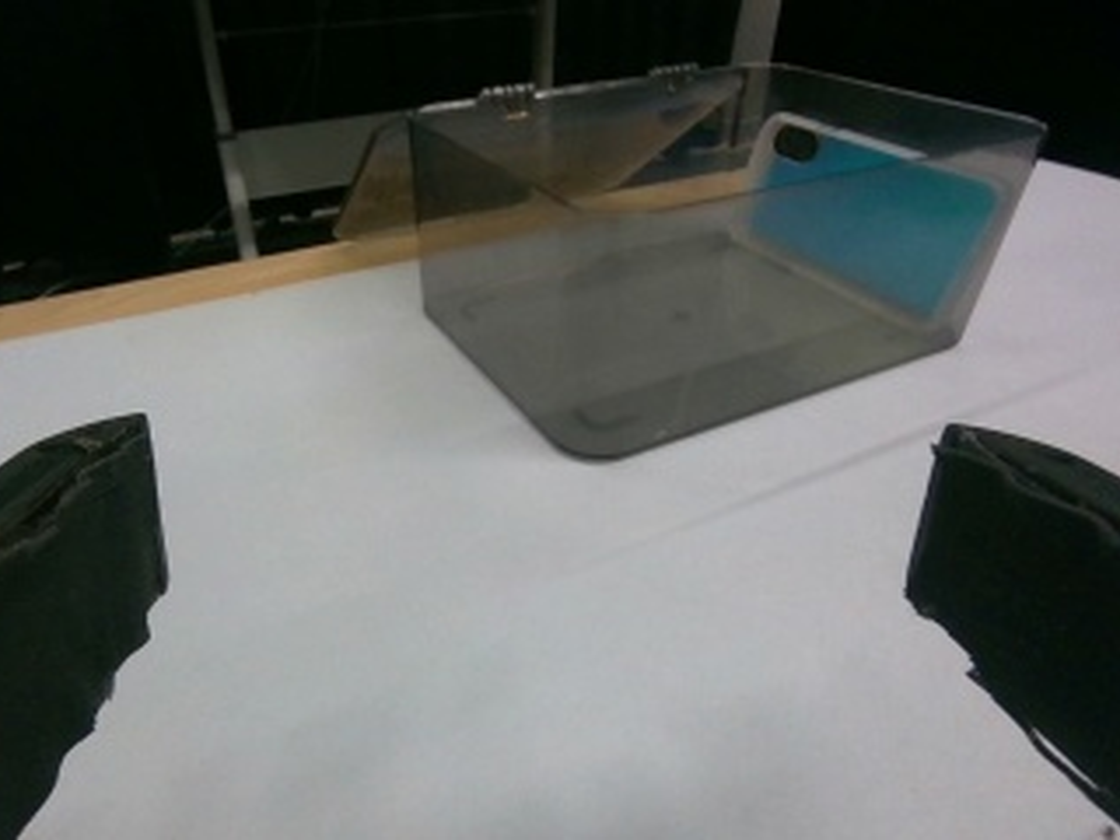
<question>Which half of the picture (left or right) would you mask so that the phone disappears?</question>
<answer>right</answer>
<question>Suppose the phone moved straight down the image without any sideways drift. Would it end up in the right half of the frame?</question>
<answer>yes</answer>
